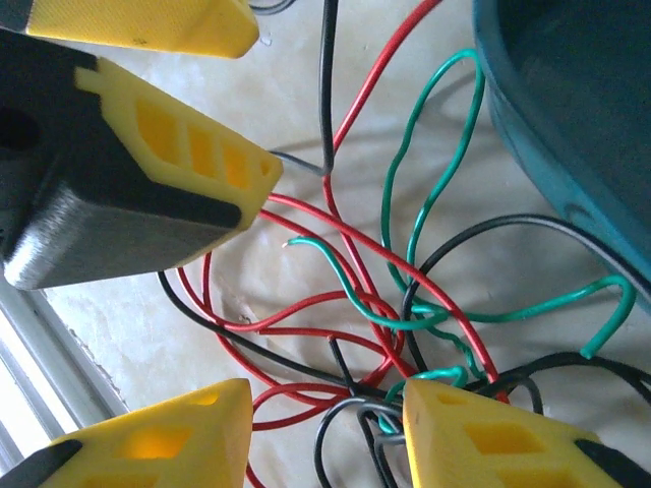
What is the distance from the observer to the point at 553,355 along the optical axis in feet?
0.484

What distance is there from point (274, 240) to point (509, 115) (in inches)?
4.29

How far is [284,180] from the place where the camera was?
180 millimetres

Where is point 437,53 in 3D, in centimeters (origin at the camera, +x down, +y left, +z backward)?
(-8.1, -4.7, -16.6)

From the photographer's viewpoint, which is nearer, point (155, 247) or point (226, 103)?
point (155, 247)

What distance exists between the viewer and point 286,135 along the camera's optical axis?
0.181 m

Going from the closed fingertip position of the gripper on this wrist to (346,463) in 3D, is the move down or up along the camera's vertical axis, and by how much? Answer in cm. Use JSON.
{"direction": "down", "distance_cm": 5.5}

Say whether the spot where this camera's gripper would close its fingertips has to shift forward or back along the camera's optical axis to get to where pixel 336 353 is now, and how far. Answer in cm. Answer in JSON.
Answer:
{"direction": "forward", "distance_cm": 7.2}

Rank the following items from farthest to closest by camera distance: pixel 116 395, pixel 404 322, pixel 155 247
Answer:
pixel 116 395 → pixel 404 322 → pixel 155 247

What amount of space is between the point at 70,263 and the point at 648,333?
181 mm

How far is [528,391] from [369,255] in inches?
3.15

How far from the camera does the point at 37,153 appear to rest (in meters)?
0.055

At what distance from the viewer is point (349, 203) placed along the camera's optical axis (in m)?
0.172

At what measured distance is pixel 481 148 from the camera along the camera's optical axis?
0.160 metres

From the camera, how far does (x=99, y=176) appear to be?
0.061 meters

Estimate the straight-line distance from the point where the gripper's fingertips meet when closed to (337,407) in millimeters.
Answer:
74

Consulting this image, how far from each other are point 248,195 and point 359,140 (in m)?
0.091

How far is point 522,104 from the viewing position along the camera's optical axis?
9.6 centimetres

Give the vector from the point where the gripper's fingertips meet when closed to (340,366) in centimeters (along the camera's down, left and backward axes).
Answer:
(1.3, -0.5, -7.1)

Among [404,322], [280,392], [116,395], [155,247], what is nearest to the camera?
[155,247]

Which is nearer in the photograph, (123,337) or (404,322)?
(404,322)

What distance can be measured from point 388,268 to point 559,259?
65 millimetres

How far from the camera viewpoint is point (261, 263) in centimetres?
18.1

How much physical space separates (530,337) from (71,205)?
154mm

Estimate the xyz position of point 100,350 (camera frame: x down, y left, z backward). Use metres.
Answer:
(0.052, 0.114, -0.200)

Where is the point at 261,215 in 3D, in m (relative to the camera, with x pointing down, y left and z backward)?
(-0.015, 0.028, -0.176)
